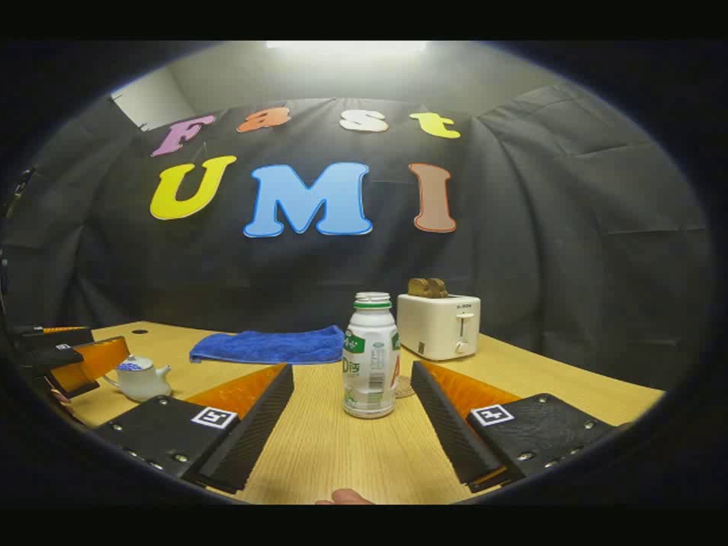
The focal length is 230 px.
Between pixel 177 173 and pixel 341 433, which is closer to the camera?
pixel 341 433

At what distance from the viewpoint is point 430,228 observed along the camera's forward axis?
647mm

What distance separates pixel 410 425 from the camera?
0.19 meters

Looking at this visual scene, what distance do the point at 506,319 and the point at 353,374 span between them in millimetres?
671

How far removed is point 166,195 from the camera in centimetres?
42.1

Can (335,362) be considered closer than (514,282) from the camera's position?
Yes

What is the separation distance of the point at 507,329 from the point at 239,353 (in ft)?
2.61

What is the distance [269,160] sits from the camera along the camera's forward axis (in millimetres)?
586

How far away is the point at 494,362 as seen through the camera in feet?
1.23

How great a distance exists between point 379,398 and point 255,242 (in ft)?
1.72

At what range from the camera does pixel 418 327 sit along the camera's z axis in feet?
1.50

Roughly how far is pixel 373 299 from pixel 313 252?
1.304 ft

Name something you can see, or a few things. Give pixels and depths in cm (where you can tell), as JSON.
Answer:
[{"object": "water bottle", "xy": [370, 356]}, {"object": "worktop", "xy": [320, 455], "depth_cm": 13.5}]

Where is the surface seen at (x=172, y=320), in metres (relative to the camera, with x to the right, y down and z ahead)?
(-0.577, 0.151, 0.495)

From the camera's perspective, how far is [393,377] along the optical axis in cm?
21.5

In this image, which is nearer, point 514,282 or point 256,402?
point 256,402

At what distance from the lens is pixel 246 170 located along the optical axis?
0.56 m

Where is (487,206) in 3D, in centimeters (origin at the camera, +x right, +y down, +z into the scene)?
(43.4, -26.6, 66.5)
